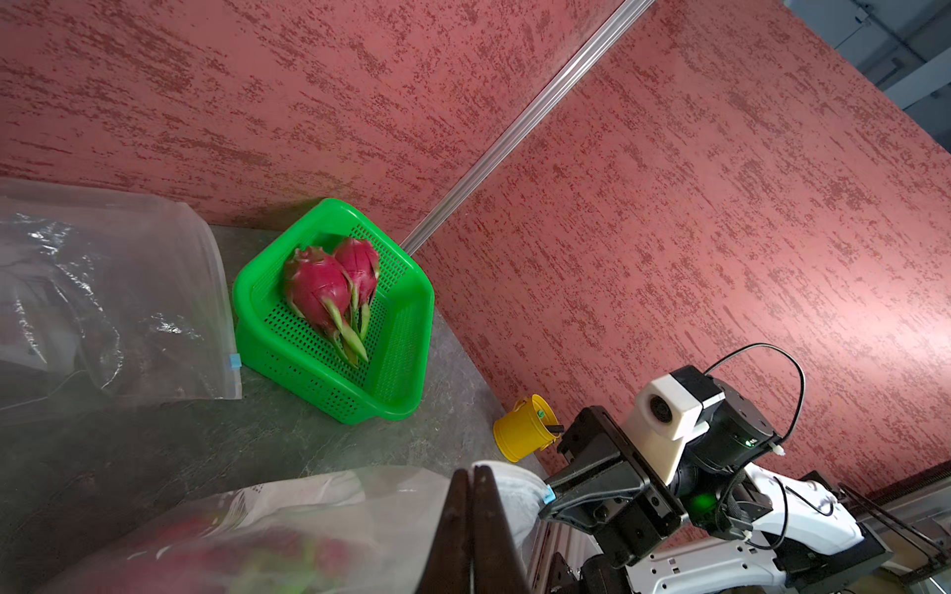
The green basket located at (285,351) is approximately 27.0 centimeters in width.
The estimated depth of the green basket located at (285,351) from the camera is 35.5 centimeters.
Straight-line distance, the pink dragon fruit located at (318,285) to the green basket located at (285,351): 13.9 centimeters.
